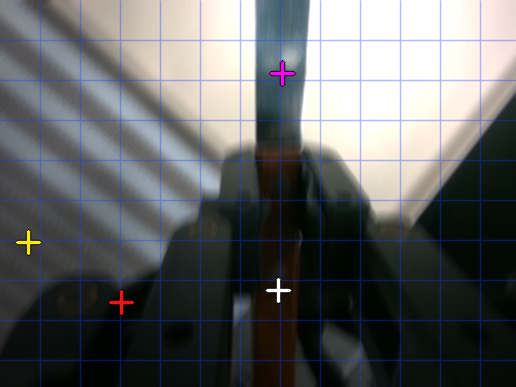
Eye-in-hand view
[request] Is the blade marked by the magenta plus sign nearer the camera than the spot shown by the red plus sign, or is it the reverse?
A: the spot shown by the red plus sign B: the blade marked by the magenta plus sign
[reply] A
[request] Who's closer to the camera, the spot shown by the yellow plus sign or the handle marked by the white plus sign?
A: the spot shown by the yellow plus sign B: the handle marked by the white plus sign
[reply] B
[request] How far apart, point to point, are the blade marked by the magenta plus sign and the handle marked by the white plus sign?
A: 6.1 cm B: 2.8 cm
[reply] A
